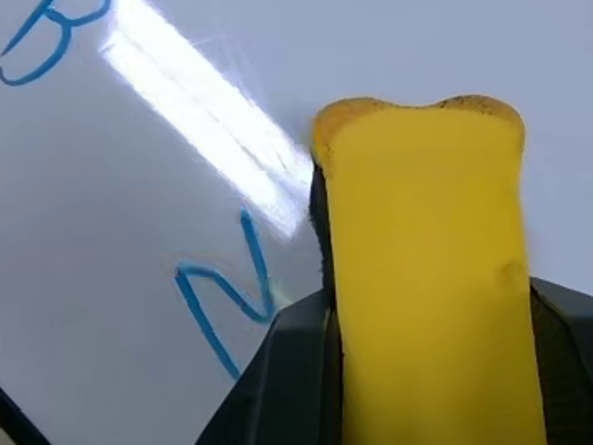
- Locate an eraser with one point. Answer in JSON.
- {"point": [429, 334]}
